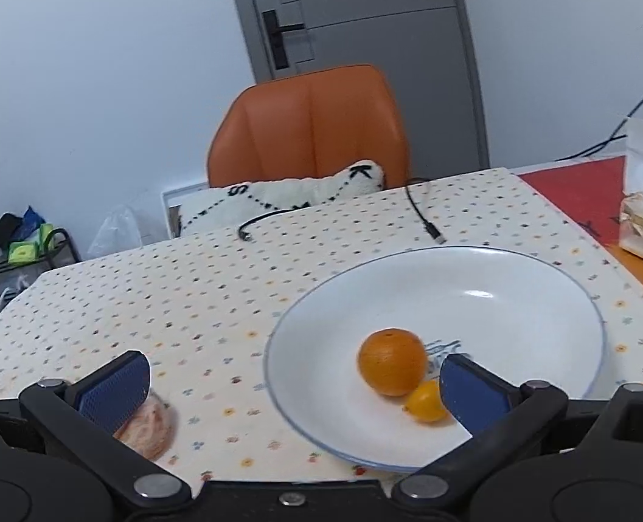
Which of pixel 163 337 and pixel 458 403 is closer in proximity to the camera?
pixel 458 403

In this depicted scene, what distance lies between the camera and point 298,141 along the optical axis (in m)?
1.018

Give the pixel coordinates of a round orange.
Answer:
(392,361)

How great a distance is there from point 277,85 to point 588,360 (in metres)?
0.978

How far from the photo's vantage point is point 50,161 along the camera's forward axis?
171.5 cm

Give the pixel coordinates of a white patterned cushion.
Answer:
(280, 199)

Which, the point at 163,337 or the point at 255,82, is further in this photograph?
the point at 255,82

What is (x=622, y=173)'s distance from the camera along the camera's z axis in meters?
0.504

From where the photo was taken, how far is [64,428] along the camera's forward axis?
0.066m

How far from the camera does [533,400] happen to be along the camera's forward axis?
83 mm

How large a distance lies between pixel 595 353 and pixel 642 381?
0.057 metres

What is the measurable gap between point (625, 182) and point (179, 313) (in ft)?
1.425

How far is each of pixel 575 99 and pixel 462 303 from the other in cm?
105.6

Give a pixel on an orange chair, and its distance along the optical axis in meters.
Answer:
(310, 120), 1.002 meters

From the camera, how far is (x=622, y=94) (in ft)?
2.780

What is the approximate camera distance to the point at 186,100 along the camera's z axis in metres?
1.673

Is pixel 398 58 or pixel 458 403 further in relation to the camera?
pixel 398 58

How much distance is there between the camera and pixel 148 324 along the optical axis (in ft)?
1.379

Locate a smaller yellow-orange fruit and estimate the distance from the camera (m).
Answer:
[426,401], 0.233 m

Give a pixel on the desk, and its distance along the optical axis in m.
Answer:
(219,284), 0.466 m

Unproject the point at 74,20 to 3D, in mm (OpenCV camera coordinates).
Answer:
(-1003, -990, 1475)

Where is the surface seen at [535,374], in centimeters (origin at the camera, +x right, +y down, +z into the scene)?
(13.0, 6.9, 24.8)
